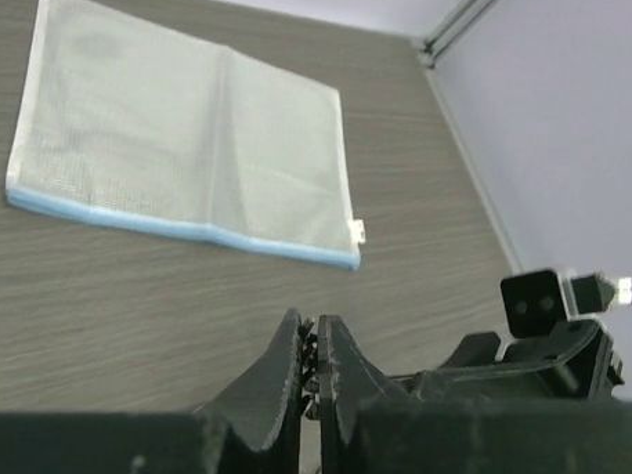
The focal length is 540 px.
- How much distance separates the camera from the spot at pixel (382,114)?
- 69.9 centimetres
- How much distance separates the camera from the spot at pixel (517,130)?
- 77.8 centimetres
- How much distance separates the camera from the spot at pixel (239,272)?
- 48.5 centimetres
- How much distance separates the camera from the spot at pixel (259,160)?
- 55.0 centimetres
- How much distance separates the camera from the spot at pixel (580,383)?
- 25.0 centimetres
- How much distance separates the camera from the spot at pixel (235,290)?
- 47.4 centimetres
